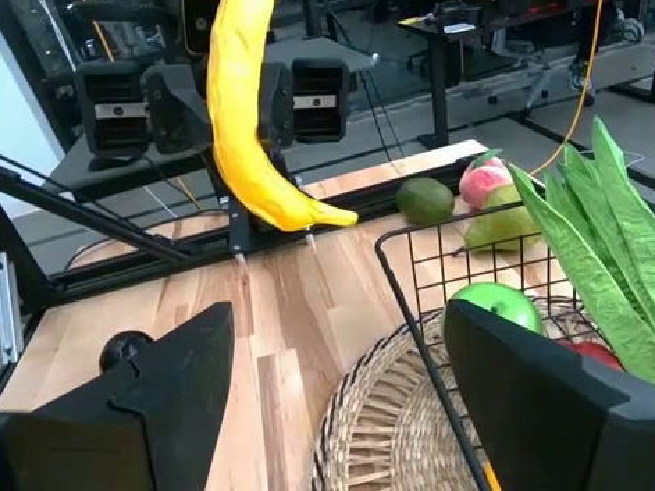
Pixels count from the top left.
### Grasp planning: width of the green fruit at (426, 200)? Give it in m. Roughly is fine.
0.08 m

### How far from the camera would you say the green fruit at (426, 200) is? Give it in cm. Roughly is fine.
61 cm

